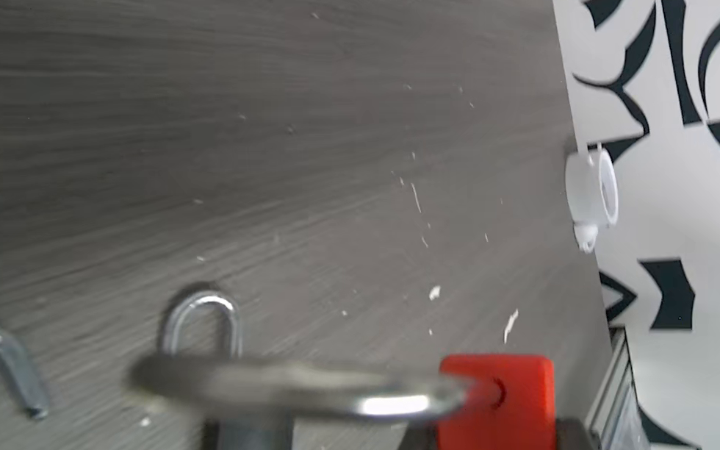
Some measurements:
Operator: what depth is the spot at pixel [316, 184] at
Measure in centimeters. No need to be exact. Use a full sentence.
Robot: The spot at pixel [316, 184] is at a depth of 25 centimeters.
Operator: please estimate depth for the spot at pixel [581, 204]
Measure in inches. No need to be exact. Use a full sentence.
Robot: The camera is separated from the spot at pixel [581, 204] by 21 inches.
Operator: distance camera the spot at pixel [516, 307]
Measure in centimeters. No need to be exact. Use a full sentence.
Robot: The distance from the camera to the spot at pixel [516, 307] is 40 centimeters.
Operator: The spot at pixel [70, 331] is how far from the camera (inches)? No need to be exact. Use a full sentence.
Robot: From the lens, the spot at pixel [70, 331] is about 7 inches away.
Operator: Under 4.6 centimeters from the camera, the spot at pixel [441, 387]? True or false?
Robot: false
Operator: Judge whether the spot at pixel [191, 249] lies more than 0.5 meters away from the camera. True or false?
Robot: false
